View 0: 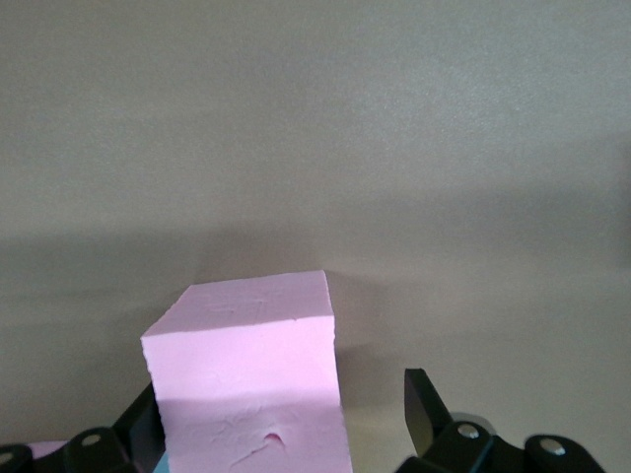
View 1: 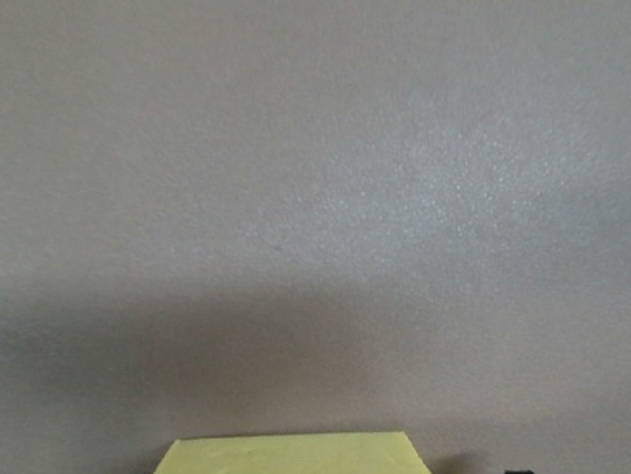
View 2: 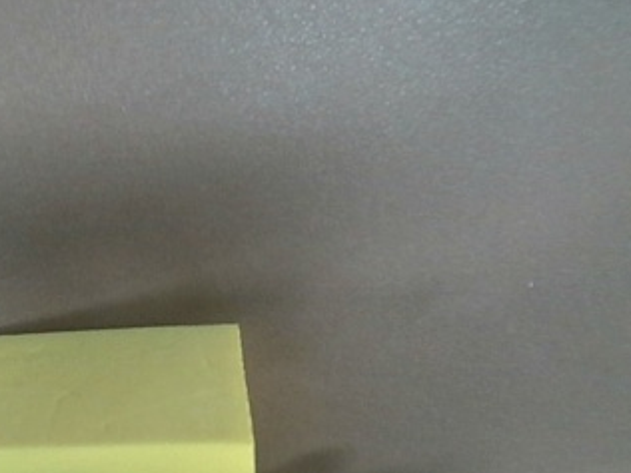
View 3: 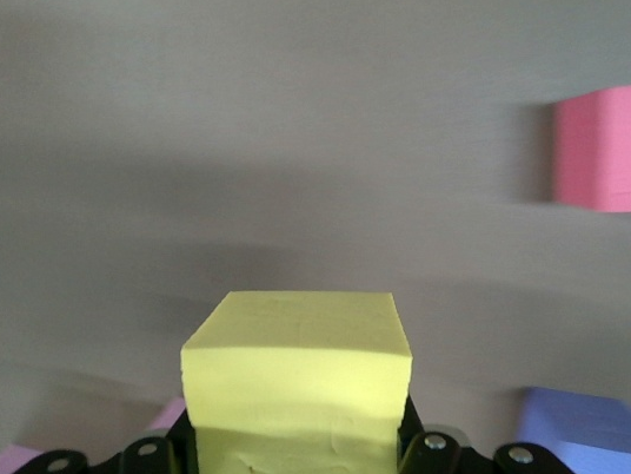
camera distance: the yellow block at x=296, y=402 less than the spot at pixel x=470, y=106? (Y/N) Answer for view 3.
Y
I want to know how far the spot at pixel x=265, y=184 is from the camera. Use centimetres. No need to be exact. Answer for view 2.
16 cm
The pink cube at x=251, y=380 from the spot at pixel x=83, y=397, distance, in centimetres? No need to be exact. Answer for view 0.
11 cm
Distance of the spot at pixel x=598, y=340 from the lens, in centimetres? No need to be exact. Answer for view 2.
18 cm
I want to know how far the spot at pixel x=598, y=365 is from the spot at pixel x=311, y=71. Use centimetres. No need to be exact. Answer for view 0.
20 cm
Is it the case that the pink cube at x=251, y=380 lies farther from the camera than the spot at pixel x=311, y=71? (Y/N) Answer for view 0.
N
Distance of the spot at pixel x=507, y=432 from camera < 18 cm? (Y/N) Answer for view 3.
N
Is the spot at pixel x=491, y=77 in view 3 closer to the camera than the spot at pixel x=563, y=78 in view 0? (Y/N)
N
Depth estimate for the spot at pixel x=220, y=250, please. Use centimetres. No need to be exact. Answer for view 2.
16 cm
